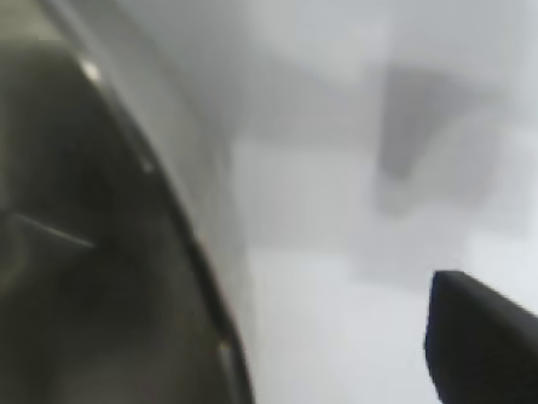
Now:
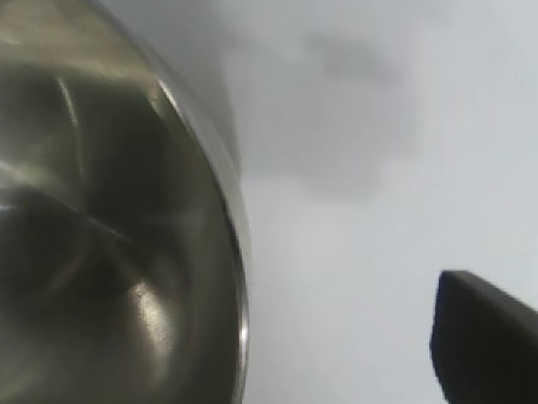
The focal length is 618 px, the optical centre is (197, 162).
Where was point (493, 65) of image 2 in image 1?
out of view
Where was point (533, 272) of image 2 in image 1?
out of view
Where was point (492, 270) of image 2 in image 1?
out of view
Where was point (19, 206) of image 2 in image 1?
out of view
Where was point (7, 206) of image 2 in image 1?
out of view
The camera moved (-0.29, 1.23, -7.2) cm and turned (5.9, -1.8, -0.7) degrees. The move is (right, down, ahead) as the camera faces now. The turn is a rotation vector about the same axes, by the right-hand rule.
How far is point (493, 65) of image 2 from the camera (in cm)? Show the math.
Match in image 1: out of view, so can't triangulate
Estimated depth: about 21.1 cm
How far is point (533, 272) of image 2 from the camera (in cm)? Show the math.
Match in image 1: out of view, so can't triangulate
Estimated depth: about 21.3 cm
